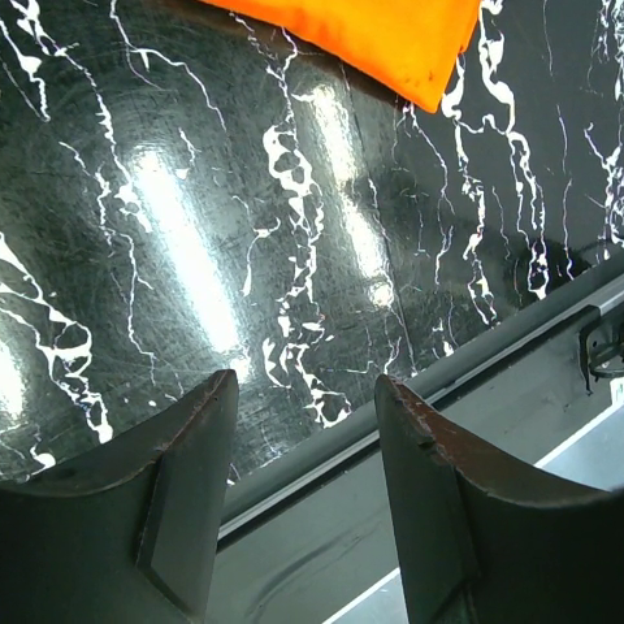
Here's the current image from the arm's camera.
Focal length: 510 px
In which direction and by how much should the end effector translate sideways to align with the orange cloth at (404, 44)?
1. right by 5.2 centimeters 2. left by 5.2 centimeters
1
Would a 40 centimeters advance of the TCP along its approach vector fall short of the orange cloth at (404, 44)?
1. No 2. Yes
1
